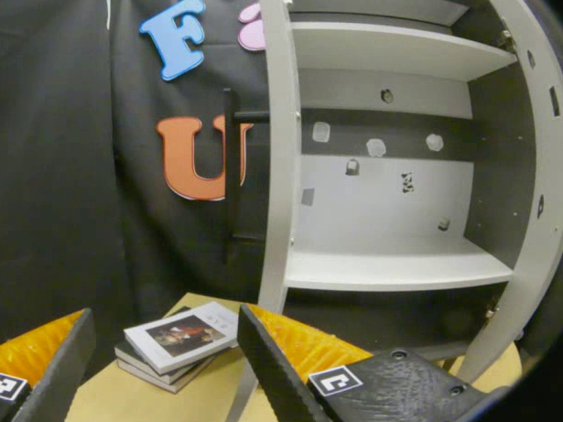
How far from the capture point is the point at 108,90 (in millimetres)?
793

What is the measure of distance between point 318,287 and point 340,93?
47.7 centimetres

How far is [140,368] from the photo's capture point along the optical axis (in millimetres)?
546

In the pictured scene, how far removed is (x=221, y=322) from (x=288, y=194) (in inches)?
24.88

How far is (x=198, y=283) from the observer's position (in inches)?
42.22

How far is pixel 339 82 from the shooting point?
2.050ft

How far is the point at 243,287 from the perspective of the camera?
107.0 cm

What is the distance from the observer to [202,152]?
0.945 m

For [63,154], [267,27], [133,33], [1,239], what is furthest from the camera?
[133,33]

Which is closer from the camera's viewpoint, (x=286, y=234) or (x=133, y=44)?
(x=286, y=234)

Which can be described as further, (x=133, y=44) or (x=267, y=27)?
(x=133, y=44)

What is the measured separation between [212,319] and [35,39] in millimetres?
1036

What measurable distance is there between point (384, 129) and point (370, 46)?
0.771ft

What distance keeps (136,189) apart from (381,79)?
904 mm

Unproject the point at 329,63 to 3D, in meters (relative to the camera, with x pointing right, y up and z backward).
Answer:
(0.134, 0.354, -0.575)

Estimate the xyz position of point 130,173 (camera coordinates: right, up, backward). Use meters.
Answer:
(-0.539, 0.152, -0.942)

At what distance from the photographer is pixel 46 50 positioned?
1.685 feet

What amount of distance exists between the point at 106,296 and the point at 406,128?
1098 mm

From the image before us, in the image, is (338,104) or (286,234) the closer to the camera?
(286,234)

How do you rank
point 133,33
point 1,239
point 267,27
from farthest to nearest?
point 133,33, point 1,239, point 267,27

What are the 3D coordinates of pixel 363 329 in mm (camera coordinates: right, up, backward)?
(203, -284, -582)

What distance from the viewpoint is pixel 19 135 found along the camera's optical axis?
1.640 ft

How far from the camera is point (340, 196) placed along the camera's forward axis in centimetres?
68.6
